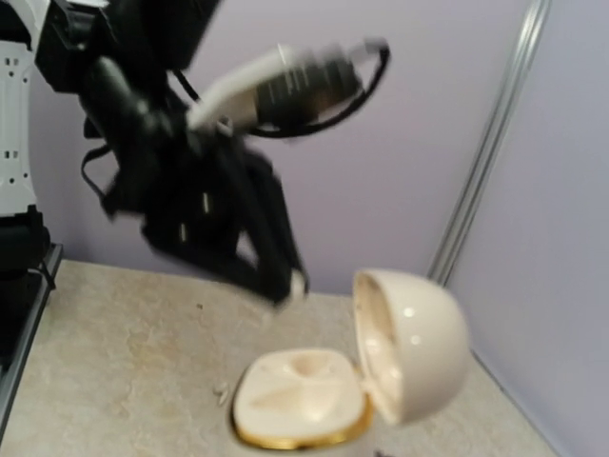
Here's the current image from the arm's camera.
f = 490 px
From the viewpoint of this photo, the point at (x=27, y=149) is 50.2 centimetres away.
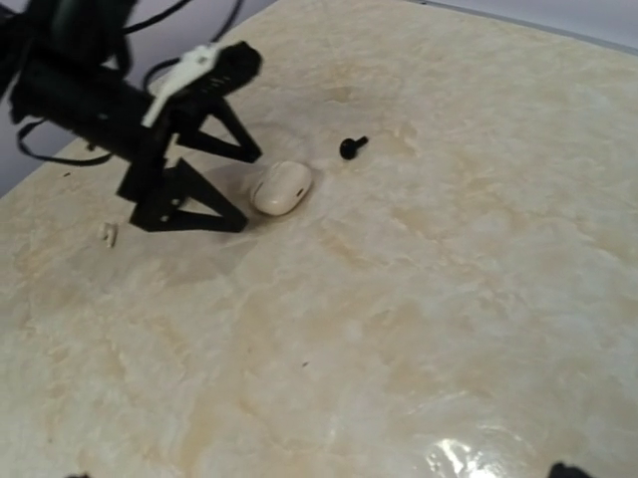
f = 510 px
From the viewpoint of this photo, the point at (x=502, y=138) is 39.7 centimetres away.
